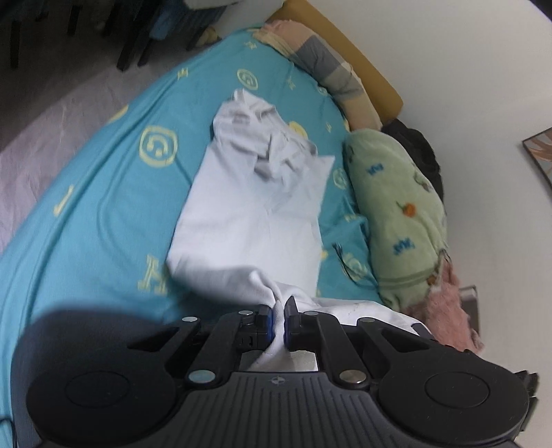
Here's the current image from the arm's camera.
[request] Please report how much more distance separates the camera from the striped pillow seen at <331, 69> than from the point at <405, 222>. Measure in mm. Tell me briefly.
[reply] Just about 201 millimeters.
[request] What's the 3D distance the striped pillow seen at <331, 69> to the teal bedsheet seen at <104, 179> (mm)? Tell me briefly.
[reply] They're about 935 millimeters apart.
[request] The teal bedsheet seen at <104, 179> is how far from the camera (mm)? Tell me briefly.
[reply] Close to 288 millimeters.
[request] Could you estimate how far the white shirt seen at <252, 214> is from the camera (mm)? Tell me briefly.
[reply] Close to 434 millimeters.
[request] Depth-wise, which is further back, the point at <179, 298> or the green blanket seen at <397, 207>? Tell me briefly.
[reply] Probably the green blanket seen at <397, 207>.
